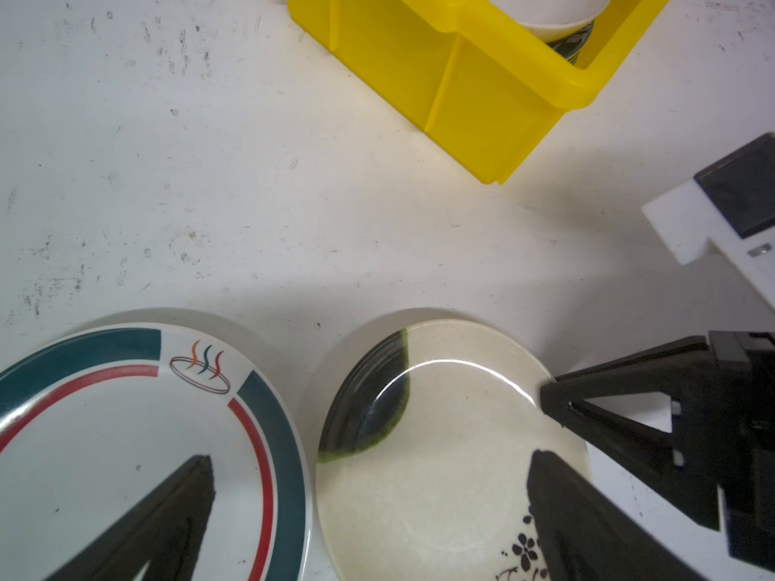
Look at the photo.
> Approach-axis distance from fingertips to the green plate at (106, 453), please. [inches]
about 2.1 in
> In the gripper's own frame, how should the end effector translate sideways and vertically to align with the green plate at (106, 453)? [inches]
left: 5.3 in / down: 2.3 in
